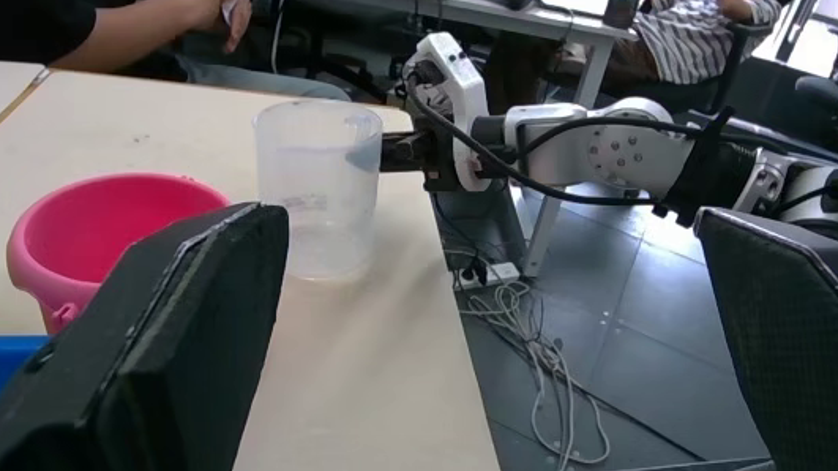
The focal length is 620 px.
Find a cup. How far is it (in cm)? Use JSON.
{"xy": [325, 182], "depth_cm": 41.5}
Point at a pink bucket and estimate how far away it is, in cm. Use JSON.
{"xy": [70, 239], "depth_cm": 33.4}
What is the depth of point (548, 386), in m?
1.32
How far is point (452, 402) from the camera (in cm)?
37.9
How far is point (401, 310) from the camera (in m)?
0.44
